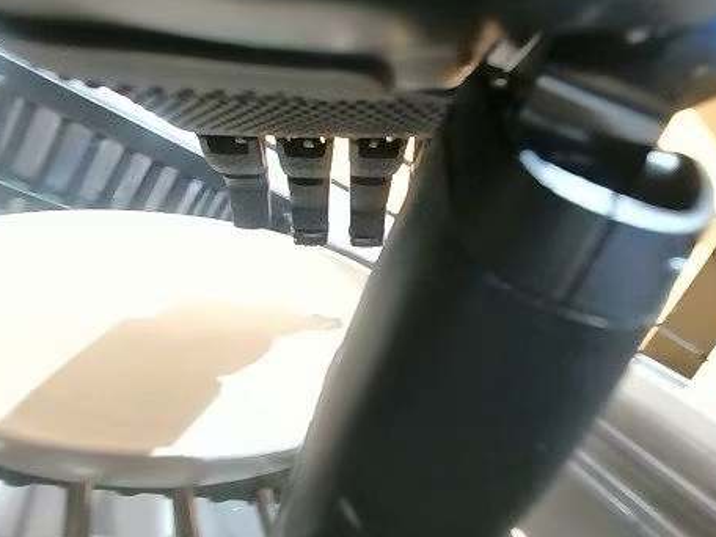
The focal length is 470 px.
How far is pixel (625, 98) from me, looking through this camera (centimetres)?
5.3 centimetres
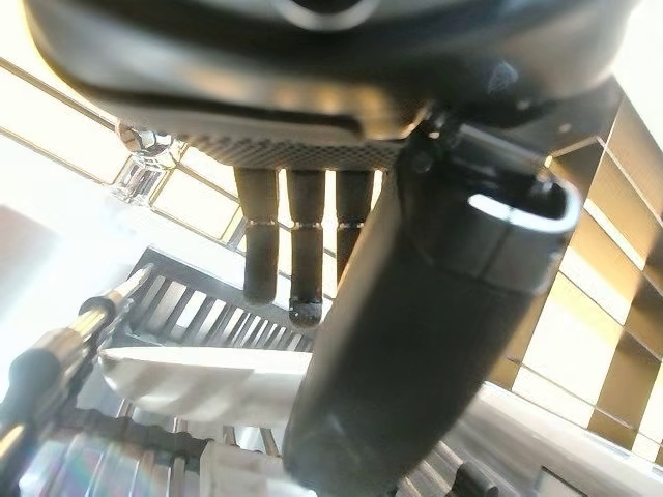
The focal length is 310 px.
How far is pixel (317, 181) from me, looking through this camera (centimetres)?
11.9 centimetres
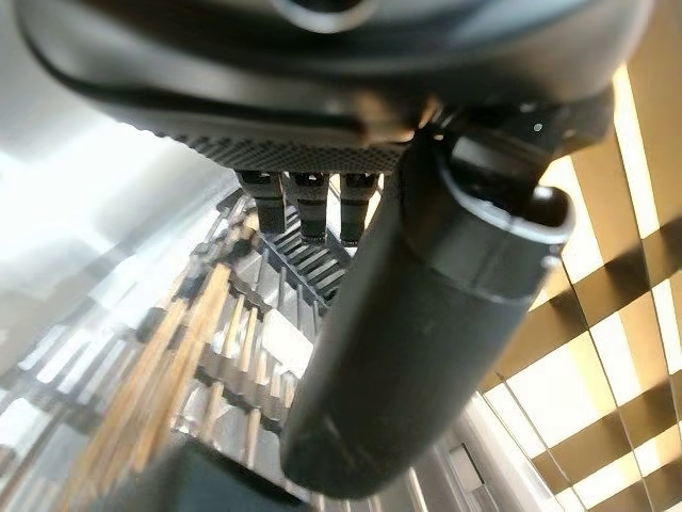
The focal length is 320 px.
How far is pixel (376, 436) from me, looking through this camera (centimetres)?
6.5 centimetres
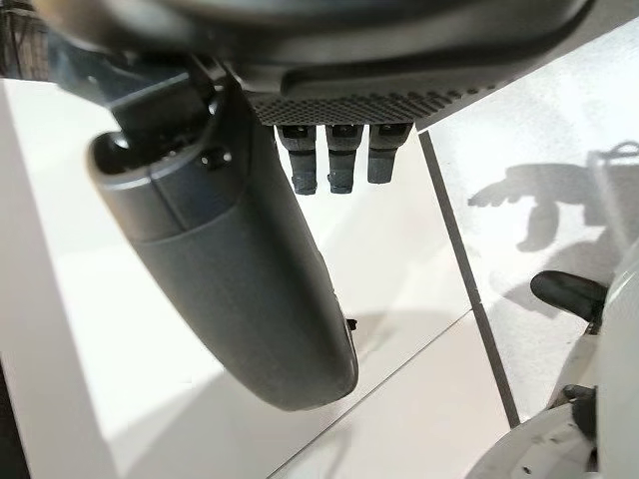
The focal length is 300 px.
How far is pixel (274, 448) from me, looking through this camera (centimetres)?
34.1 centimetres
